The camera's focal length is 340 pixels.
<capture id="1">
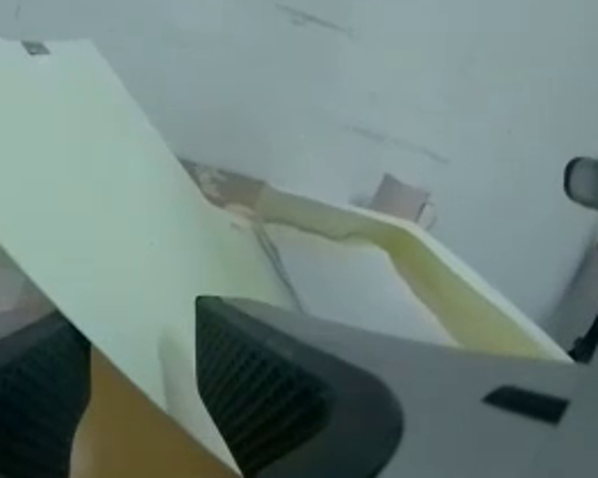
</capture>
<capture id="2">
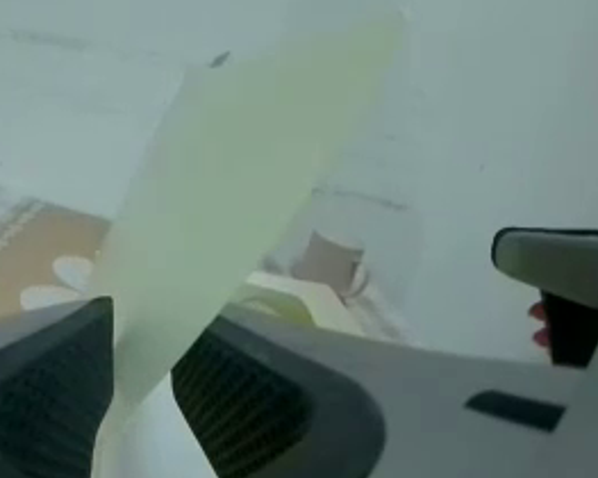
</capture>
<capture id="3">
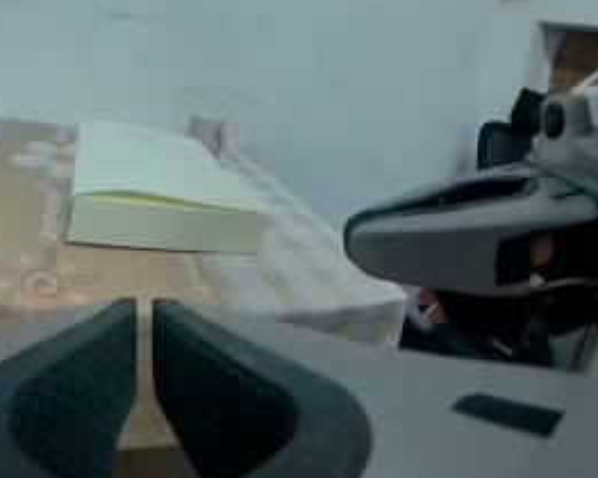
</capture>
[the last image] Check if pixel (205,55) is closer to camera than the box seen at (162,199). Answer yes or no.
No

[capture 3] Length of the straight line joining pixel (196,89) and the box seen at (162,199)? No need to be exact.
About 53cm

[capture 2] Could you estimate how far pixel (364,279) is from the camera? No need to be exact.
About 64cm

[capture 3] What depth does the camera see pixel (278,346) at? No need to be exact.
About 9cm

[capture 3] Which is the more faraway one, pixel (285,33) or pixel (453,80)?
Pixel (453,80)

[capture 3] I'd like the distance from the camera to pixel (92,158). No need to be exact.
About 37cm

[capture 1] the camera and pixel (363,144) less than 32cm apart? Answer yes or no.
No

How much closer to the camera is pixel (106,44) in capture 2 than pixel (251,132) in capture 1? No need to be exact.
15cm

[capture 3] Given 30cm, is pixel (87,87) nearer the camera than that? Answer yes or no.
No

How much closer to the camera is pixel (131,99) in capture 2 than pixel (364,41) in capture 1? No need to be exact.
10cm

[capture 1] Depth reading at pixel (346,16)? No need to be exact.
About 53cm

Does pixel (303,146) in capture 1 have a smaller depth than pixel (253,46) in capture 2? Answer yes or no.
No

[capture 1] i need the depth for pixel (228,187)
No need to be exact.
About 51cm

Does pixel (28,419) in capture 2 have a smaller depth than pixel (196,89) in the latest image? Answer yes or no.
Yes

